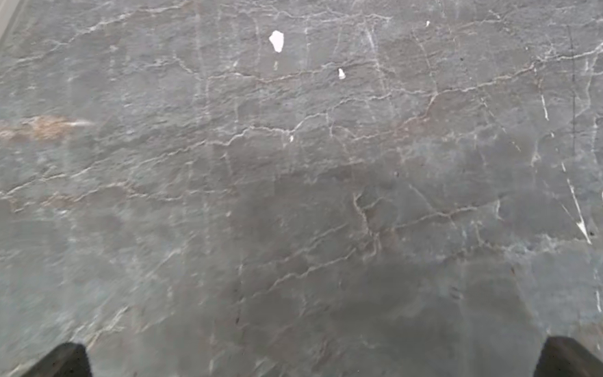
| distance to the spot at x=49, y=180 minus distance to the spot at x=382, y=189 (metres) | 0.040 |
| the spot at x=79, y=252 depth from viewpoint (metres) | 0.194 |
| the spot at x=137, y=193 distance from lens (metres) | 0.194 |
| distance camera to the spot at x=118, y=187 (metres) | 0.197 |
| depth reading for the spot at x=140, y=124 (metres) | 0.203 |
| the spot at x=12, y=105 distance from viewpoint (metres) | 0.227 |
